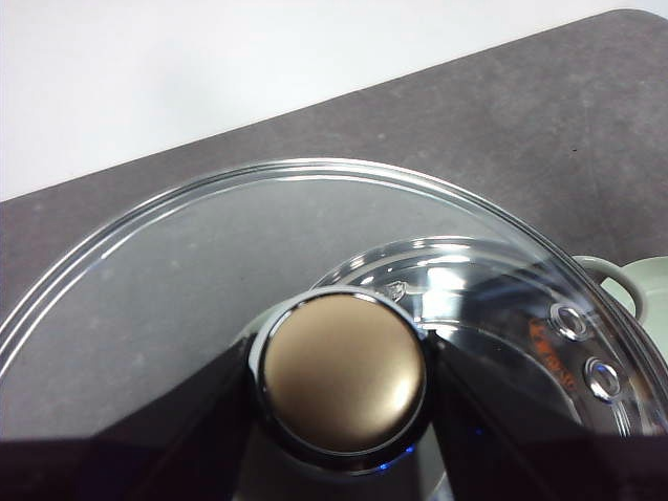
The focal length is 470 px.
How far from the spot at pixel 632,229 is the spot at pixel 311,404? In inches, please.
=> Roughly 21.8 inches.
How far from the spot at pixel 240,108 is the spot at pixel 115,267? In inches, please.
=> Roughly 24.1 inches.
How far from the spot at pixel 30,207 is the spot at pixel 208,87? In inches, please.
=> Roughly 11.7 inches.
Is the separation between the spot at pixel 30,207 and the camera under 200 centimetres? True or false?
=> True.
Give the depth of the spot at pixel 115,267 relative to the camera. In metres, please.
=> The camera is 0.166 metres from the spot at pixel 115,267.
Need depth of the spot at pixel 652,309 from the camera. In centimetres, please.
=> 45.2 centimetres from the camera.
